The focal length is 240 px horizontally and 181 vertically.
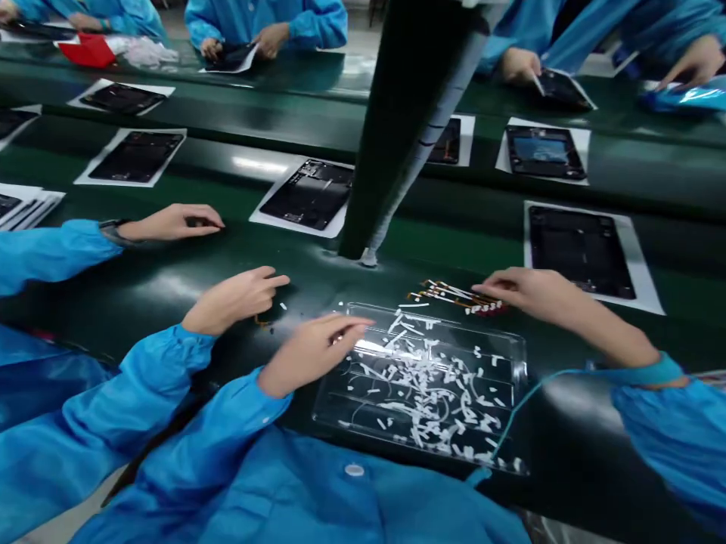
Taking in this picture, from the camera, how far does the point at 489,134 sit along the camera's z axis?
2.319 ft

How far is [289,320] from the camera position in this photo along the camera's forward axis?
376mm

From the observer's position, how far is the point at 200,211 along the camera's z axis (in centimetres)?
37.4

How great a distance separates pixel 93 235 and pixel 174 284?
0.159 meters

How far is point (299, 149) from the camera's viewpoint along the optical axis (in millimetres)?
579

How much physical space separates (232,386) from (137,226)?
1.193 feet

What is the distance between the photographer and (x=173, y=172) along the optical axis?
0.509 metres

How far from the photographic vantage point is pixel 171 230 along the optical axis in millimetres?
347

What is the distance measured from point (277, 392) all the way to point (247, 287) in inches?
6.65

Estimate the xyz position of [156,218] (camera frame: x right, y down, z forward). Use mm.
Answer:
(-345, -119, 335)

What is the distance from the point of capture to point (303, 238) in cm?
45.1

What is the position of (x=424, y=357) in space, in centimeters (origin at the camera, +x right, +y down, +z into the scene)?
(9.0, 17.3, 38.3)

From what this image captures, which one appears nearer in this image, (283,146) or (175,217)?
(175,217)

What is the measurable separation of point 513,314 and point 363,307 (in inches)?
9.86

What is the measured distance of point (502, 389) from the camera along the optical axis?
386 mm

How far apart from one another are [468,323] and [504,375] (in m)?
0.104

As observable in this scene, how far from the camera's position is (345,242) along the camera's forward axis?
1.242 feet

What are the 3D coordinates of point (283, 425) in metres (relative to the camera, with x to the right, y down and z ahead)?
(-0.112, 0.287, 0.313)

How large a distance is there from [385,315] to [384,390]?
14.2cm
